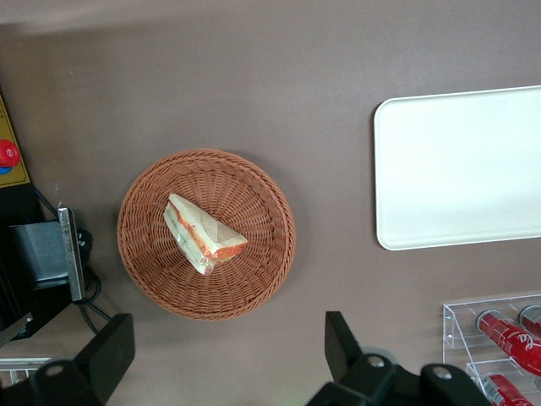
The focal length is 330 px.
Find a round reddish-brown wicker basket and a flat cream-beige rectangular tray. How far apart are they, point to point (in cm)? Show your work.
Round reddish-brown wicker basket: pixel (263, 203), depth ≈ 56.8 cm
Flat cream-beige rectangular tray: pixel (460, 169), depth ≈ 57.5 cm
Gap in the image plane ≈ 35.2 cm
Depth gap = 57.5 − 56.8 = 0.7 cm
Total distance = √(gap in the image plane² + depth gap²) = √(35.2² + 0.7²) = 35.2 cm
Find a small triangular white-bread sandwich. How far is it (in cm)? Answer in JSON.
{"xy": [203, 233], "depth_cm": 48.2}
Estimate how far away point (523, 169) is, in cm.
57.7
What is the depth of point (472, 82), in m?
0.55
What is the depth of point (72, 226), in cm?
51.5
